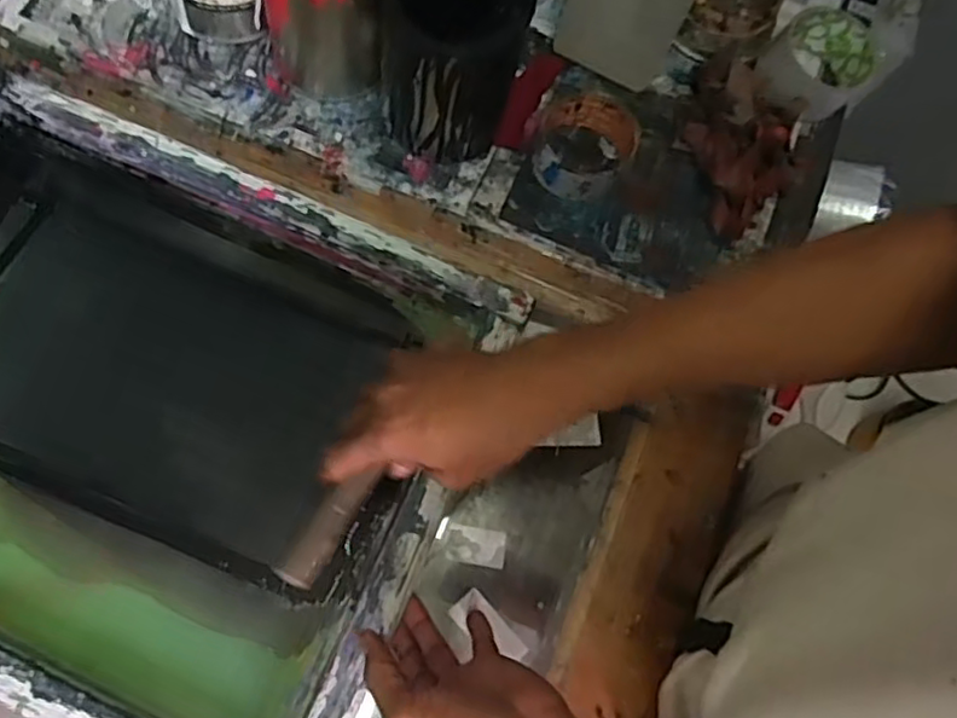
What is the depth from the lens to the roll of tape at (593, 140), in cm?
62.9
